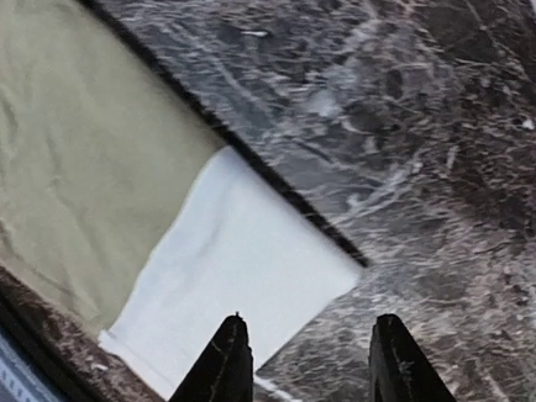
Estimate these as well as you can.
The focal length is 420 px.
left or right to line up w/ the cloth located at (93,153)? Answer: From what I can see, left.
